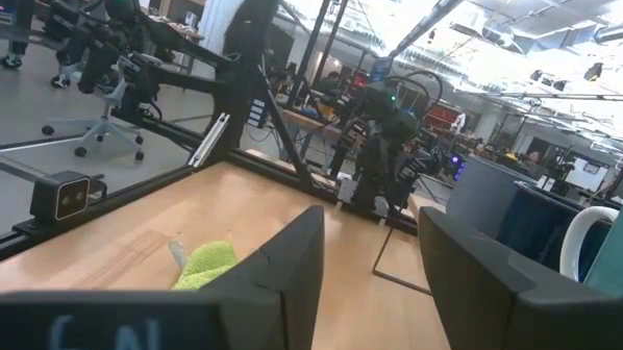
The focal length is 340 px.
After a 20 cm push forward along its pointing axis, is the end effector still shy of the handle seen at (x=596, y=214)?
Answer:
no
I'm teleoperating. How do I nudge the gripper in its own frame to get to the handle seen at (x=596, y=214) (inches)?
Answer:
right: 7.4, down: 2.5, forward: 5.1
